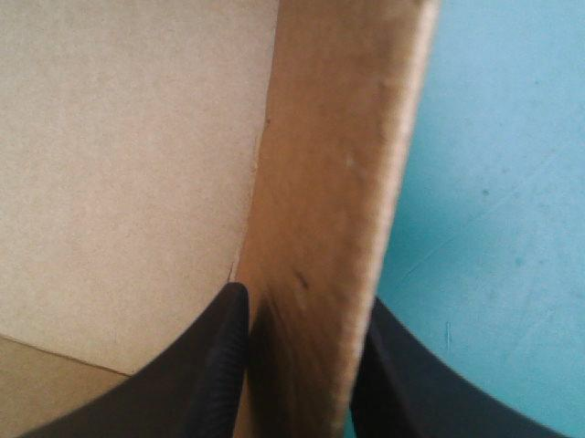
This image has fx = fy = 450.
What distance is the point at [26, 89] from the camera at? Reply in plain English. Judging by eye, the point at [26, 89] is 18.1 cm from the camera.
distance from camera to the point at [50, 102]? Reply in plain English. The camera sees the point at [50, 102] at a depth of 18.0 cm.
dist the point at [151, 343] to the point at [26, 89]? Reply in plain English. Between the point at [151, 343] and the point at [26, 89], the distance is 11.4 cm.
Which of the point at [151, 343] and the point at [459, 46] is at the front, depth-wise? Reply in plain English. Between the point at [151, 343] and the point at [459, 46], the one that comes first in depth is the point at [459, 46].
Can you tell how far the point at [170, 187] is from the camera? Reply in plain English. The camera is separated from the point at [170, 187] by 17.6 cm.
